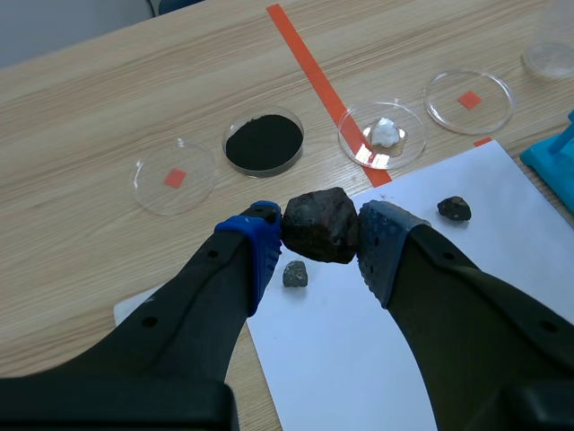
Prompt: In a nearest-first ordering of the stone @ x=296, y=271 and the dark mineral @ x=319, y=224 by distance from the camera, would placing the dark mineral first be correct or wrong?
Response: correct

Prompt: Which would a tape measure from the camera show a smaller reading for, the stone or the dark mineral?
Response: the dark mineral

